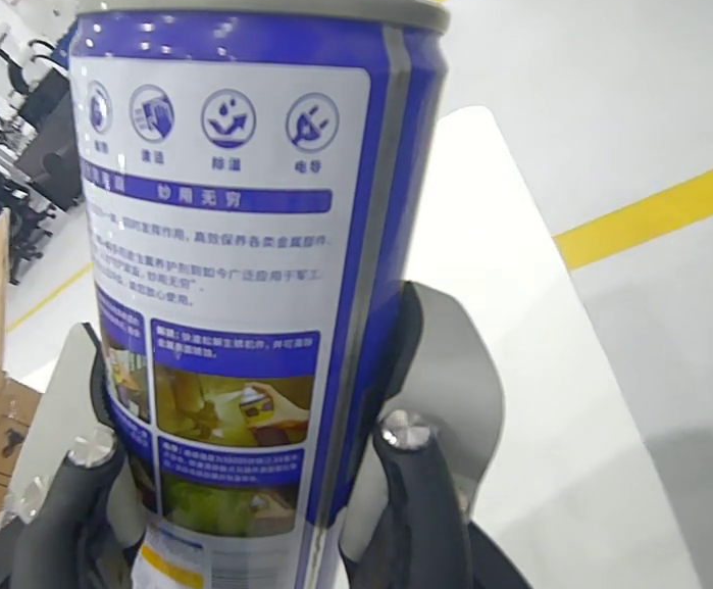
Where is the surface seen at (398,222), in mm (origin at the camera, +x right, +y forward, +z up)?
(6, 81, 11)

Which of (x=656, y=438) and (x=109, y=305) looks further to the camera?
(x=656, y=438)

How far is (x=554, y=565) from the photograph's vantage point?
20.9 cm

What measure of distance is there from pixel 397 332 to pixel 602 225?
3.803ft

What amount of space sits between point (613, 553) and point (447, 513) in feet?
0.563

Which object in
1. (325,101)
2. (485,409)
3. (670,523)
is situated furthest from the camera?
(670,523)

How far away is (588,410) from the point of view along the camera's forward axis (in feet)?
0.789

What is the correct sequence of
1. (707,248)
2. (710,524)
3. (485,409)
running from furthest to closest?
(707,248) > (710,524) > (485,409)

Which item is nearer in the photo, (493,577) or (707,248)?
(493,577)

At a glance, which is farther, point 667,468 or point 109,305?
point 667,468

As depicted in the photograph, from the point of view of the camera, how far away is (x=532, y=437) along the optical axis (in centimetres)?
24.6

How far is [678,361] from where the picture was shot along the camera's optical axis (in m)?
0.878

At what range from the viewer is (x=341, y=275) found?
0.076 metres

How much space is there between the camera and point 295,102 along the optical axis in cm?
6.3

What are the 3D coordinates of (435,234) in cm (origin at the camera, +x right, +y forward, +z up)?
(5.3, 36.8, 4.2)

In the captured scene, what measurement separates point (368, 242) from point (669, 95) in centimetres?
142.9

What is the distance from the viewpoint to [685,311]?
0.922 m

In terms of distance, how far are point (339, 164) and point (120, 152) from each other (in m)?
0.031

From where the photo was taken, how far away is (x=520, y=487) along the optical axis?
0.772 feet

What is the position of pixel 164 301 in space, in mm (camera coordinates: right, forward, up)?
(-30, 72, -1)

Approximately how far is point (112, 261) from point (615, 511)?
0.220m

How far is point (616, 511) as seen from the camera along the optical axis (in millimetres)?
209

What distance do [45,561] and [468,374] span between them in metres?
0.075
